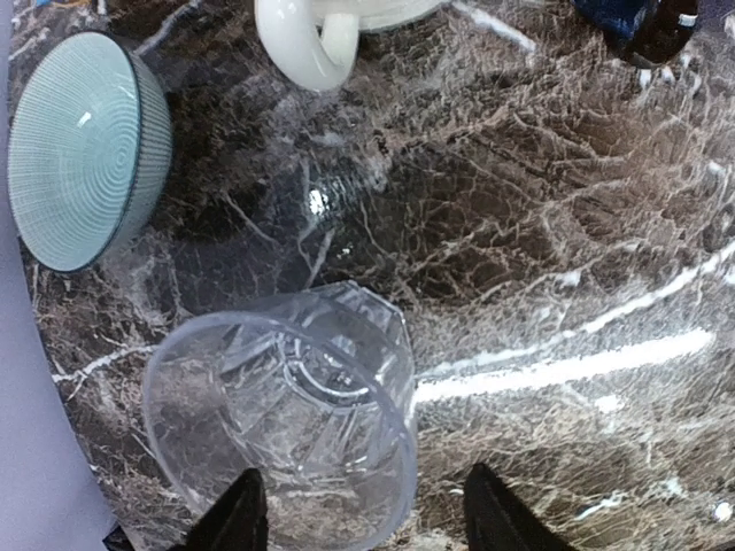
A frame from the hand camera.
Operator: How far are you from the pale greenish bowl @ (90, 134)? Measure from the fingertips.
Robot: Approximately 8.1in
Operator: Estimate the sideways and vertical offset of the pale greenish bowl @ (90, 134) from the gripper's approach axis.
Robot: 5.6in to the left, 3.5in up
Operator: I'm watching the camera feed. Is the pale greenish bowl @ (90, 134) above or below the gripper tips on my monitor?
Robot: Above
